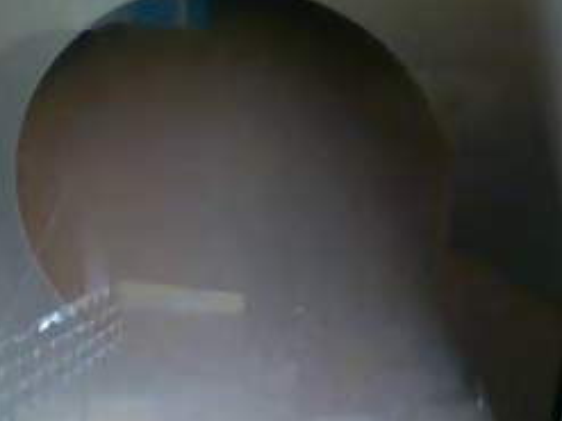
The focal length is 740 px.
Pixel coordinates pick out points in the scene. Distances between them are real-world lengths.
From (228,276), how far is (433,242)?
2.3 centimetres

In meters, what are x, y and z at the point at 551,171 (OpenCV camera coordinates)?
(0.028, -0.004, 0.077)

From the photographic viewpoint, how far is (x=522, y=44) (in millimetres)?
71

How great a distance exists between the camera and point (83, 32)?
7.2 centimetres

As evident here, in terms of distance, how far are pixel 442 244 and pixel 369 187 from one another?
0.41 inches

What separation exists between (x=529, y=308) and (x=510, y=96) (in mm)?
25

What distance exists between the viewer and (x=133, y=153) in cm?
7.8

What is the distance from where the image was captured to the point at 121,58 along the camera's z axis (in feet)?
0.240

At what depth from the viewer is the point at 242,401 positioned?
3.57 inches

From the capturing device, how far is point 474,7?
70 millimetres

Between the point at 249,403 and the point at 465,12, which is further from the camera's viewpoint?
the point at 249,403

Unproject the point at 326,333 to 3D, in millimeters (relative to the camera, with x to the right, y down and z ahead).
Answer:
(5, 14, 86)

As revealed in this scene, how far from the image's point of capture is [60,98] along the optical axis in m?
0.075

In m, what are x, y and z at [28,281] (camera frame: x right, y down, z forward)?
(-0.029, 0.008, 0.084)

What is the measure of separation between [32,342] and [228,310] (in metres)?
0.024

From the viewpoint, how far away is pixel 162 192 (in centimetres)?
7.9

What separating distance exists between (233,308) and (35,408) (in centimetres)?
2.9

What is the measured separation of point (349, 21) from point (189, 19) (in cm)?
1.6

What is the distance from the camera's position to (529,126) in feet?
0.246
